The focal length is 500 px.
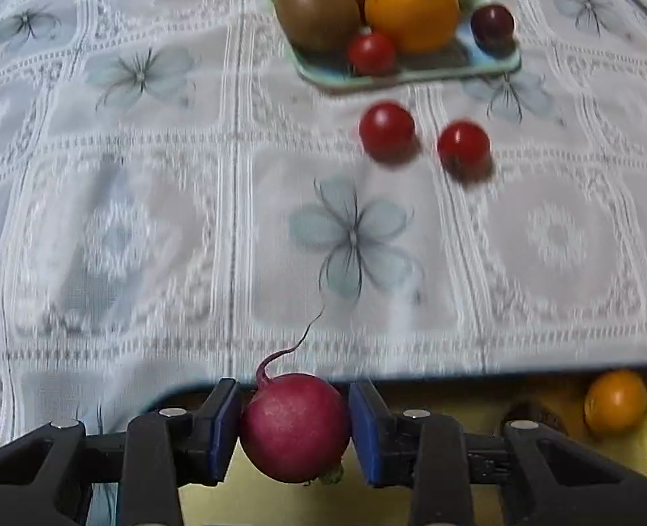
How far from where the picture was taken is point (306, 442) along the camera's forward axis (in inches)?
4.90

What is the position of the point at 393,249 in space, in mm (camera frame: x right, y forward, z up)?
(40, 281, 8)

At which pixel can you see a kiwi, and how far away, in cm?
[318, 12], 30.9 cm

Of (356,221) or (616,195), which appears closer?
(356,221)

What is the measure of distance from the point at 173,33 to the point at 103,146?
11.8 centimetres

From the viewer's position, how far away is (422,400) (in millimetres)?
237

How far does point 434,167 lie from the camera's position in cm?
30.9

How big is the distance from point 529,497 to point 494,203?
0.253 m

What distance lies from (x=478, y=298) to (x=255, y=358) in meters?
0.129

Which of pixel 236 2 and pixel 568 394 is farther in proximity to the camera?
pixel 236 2

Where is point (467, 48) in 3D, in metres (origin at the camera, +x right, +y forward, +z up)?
(0.120, 0.369, 0.177)

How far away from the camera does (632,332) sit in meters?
0.270

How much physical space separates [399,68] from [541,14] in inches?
7.33

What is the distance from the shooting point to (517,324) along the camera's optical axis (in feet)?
0.871

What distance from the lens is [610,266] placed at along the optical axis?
0.287 m

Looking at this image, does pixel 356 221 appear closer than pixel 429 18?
Yes

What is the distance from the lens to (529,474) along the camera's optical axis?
7.5cm

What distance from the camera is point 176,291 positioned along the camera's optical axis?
0.239 m

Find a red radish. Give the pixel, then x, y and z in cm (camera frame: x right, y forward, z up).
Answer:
[294, 426], at (-0.7, 12.6, -4.3)

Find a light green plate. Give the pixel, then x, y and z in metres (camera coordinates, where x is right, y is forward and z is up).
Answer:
(427, 68), at (0.079, 0.347, 0.146)

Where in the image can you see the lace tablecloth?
(95, 213)
